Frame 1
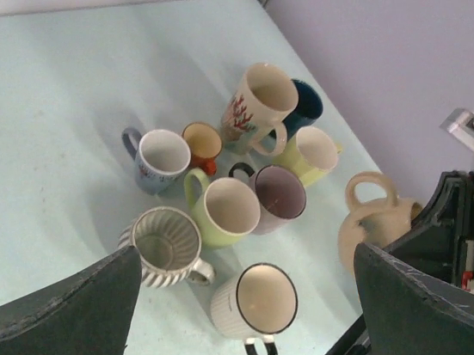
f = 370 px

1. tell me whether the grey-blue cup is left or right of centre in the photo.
Left.
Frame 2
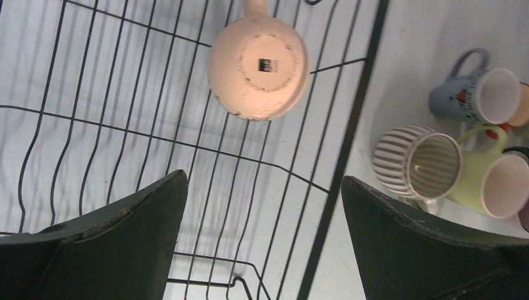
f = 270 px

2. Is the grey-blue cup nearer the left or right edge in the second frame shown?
Right.
